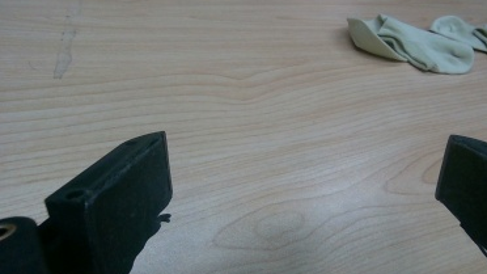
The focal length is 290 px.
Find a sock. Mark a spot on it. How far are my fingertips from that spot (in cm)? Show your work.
Where the fingertips would meet: pixel (301, 154), depth ≈ 11.4 cm
Sock: pixel (436, 54), depth ≈ 29.0 cm
Ahead = object depth - fingertip depth = 29.0 - 11.4 = 17.6 cm
Right of the fingertips ≈ 15.3 cm
Down from the fingertips ≈ -9.0 cm
Total distance = √(ahead² + right² + down²) = √(17.6² + 15.3² + (-9.0)²) = 25.0 cm
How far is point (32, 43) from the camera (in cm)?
21.3
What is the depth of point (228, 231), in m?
0.131
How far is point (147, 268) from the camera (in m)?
0.115
